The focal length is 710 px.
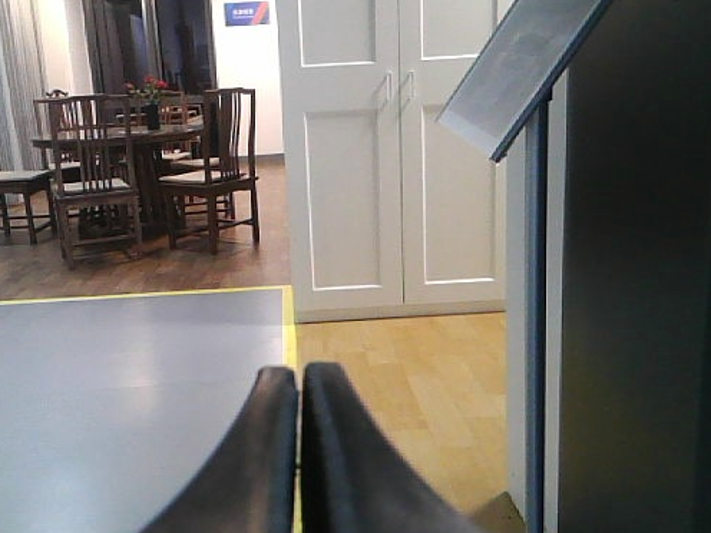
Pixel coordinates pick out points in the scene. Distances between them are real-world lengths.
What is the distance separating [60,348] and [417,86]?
5.519 ft

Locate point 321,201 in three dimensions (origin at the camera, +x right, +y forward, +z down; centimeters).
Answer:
(-13.0, 268.4, -24.7)

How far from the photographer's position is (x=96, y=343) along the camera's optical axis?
2731 millimetres

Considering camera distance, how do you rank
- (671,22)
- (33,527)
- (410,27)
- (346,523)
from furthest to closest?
(410,27) → (33,527) → (671,22) → (346,523)

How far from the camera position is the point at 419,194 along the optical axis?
2.696 metres

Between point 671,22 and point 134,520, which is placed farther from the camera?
point 134,520

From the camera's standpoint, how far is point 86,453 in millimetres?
1939

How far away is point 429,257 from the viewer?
2.771 meters

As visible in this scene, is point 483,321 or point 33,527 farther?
point 483,321

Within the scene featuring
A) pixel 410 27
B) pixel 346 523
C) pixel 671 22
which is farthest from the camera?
pixel 410 27

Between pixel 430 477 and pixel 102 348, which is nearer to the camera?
pixel 430 477

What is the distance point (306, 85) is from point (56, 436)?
1.443 metres

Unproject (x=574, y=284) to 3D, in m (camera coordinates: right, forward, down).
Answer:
(0.341, 1.148, 0.028)

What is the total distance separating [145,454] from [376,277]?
3.891 ft

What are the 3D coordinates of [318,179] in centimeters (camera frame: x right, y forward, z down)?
(-13.9, 265.7, -32.6)

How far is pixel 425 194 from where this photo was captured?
2703mm

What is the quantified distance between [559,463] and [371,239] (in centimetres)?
152.6

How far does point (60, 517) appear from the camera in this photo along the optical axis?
5.395 feet

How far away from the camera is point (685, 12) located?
2.506 feet

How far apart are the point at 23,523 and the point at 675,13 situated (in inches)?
66.14

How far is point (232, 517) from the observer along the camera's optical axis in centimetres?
7.3

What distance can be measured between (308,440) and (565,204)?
43.91 inches

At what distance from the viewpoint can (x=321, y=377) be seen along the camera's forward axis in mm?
112
